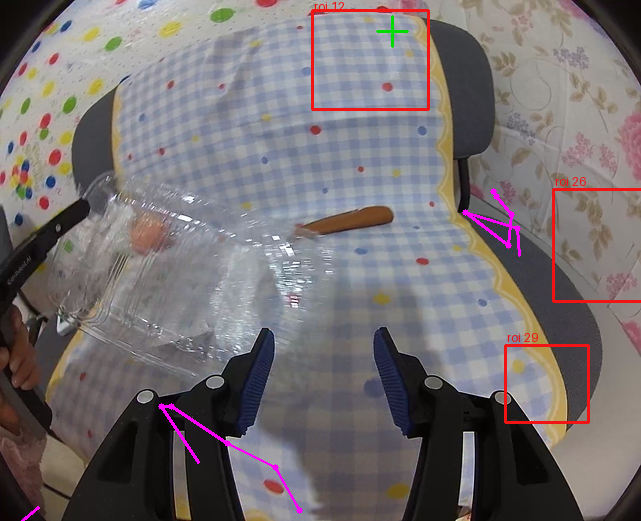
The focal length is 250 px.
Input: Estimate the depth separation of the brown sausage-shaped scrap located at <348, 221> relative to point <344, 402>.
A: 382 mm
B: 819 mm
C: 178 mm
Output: C
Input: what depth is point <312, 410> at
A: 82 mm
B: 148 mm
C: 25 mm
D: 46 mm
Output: B
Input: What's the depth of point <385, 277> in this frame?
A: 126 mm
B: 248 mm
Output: B
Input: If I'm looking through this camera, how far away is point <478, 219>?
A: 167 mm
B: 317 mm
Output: B
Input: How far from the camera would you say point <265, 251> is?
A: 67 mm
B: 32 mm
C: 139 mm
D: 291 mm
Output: D
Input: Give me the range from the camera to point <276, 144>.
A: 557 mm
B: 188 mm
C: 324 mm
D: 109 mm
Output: C
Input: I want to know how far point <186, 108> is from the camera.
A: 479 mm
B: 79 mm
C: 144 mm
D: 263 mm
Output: D
